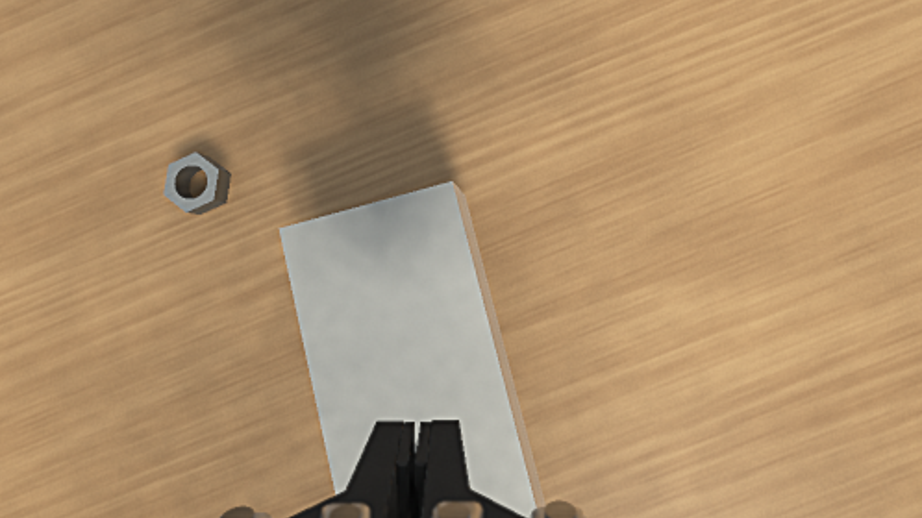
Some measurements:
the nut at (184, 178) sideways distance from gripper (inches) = left 3.8
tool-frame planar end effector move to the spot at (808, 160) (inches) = right 5.1 / up 1.9
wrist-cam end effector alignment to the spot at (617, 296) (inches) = right 2.4 / up 0.0
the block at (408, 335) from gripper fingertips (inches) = 2.8
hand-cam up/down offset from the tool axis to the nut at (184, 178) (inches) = up 1.6
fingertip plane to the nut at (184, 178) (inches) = 4.9
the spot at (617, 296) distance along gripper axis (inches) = 4.0
